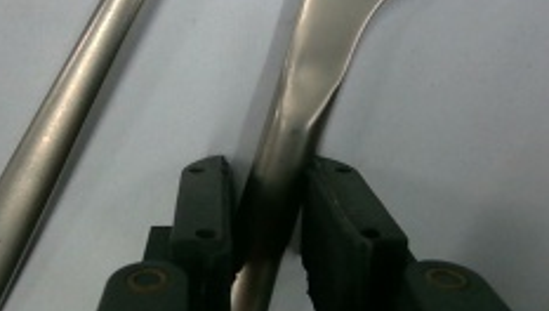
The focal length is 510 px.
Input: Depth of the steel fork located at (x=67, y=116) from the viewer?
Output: 10.0 cm
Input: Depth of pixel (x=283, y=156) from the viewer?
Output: 9.3 cm
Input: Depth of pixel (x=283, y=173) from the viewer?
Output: 9.3 cm
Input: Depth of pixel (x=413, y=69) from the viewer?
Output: 10.3 cm
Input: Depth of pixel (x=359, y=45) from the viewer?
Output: 10.1 cm
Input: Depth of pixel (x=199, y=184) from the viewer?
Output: 8.5 cm
